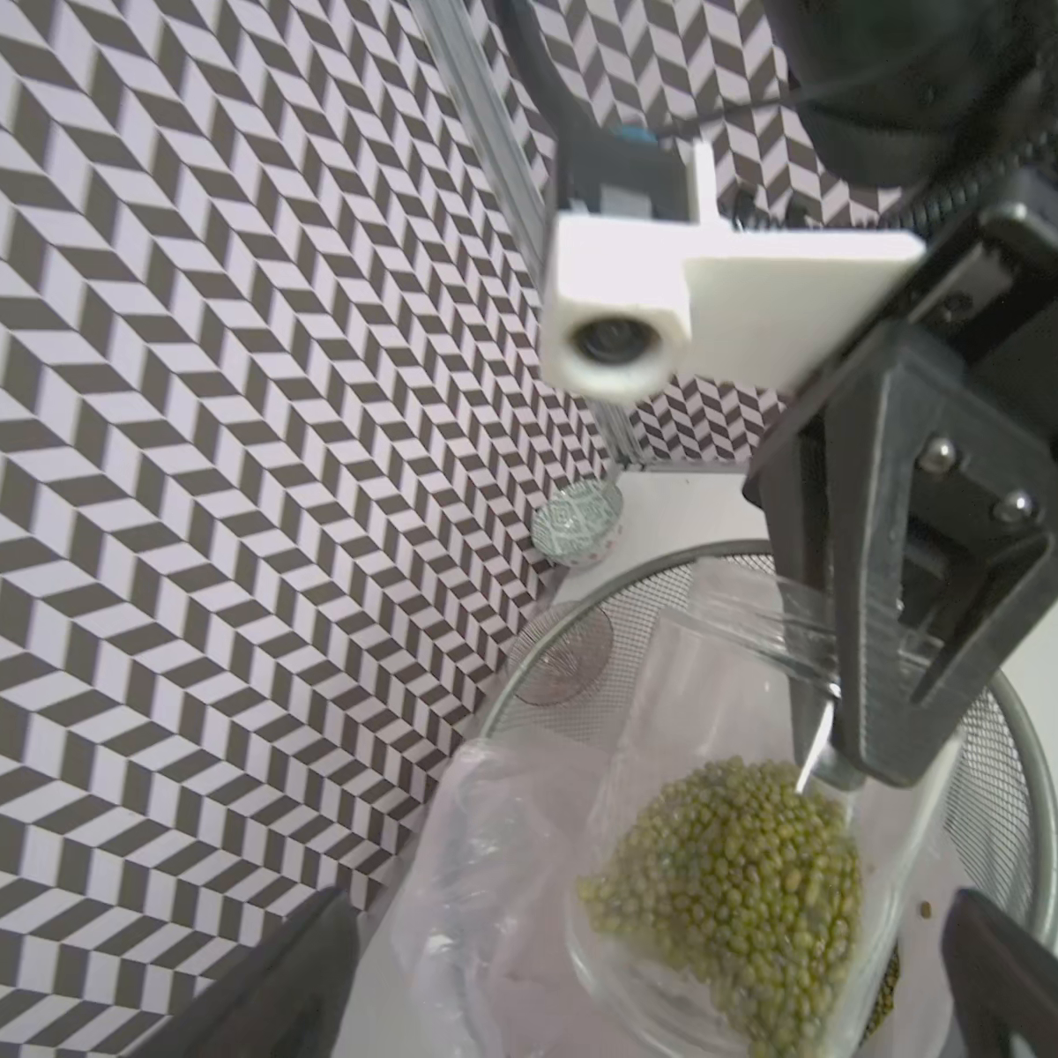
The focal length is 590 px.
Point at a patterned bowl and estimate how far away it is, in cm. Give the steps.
Position in the image: (576, 523)
Opposite edges: (534, 515), (619, 528)
Span in the image = sqrt((619 - 534)**2 + (528 - 515)**2) = 86 px
Actual span ~ 9.5 cm
Distance = focal length * actual span / span in the image = 590 * 9.5 / 86 = 65.2 cm
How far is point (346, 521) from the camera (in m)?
0.467
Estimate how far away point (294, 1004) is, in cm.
7.3
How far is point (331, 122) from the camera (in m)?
0.428
